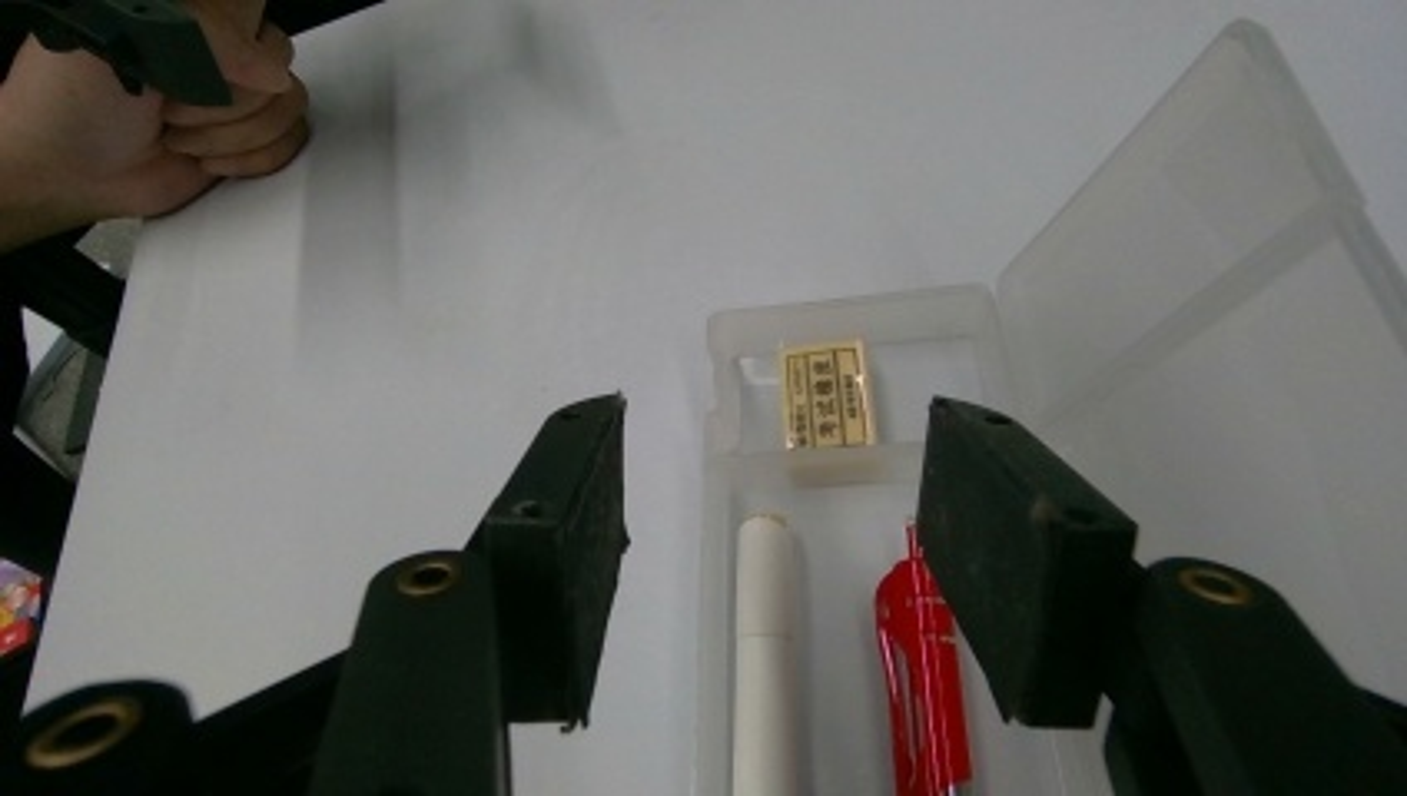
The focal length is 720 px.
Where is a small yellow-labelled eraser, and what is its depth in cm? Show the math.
Location: (824, 396)
Endpoints: (784, 398), (867, 393)
Span in the image = √((867 − 784)² + (398 − 393)²) = 83 px
Actual span ≈ 2.0 cm
Depth = focal length × actual span ÷ span in the image = 720 × 2.0 ÷ 83 = 17.3 cm
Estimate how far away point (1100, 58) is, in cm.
23.8
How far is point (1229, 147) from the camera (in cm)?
11.5
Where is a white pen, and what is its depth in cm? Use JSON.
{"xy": [768, 648], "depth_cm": 15.4}
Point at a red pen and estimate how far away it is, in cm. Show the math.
Location: (920, 661)
Endpoints: (884, 665), (956, 656)
Span in the image = √((956 − 884)² + (665 − 656)²) = 73 px
Actual span ≈ 1.5 cm
Depth = focal length × actual span ÷ span in the image = 720 × 1.5 ÷ 73 = 14.8 cm
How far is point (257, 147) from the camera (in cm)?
29.5
